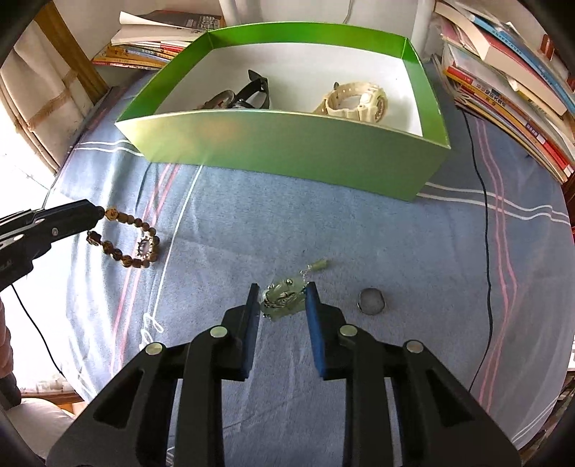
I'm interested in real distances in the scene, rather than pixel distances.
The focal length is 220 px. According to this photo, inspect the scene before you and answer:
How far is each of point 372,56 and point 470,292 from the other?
0.29 metres

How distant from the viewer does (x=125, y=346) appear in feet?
0.49

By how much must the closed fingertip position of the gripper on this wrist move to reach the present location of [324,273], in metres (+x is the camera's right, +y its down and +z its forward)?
(0.028, -0.008, 0.028)

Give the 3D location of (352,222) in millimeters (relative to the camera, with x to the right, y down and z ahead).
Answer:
(53, -9, 167)

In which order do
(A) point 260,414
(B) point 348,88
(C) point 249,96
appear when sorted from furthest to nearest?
1. (C) point 249,96
2. (B) point 348,88
3. (A) point 260,414

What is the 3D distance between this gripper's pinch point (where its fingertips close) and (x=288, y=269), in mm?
33

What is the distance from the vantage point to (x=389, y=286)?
14.7 centimetres

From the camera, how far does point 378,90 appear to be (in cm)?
16.0

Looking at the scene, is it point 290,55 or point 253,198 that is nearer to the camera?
point 253,198

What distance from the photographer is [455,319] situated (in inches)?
5.06

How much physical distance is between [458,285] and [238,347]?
172 mm

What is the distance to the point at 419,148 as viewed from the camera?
0.11m

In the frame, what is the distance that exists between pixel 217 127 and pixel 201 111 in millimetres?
18

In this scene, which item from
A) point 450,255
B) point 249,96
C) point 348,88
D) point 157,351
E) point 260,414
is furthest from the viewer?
point 249,96

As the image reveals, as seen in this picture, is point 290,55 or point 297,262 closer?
point 297,262

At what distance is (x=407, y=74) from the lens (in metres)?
0.18

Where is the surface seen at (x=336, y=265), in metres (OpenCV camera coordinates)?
(0.038, 0.023, 0.158)

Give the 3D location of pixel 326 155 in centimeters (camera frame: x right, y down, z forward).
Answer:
(2.9, -5.4, 14.3)

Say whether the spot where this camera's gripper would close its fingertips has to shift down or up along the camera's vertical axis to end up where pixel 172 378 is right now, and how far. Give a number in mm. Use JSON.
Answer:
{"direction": "down", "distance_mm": 18}

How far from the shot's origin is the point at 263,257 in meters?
0.17

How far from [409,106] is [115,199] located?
347 mm

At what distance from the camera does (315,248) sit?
0.537 feet

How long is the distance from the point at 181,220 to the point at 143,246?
0.05 metres

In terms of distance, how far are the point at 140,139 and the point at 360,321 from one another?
0.26 m

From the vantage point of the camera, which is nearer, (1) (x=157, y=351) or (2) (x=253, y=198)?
(1) (x=157, y=351)

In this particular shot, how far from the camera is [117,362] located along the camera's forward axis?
143 millimetres

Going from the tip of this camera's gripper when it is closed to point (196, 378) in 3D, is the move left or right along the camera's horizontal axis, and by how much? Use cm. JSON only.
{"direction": "left", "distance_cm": 2.8}
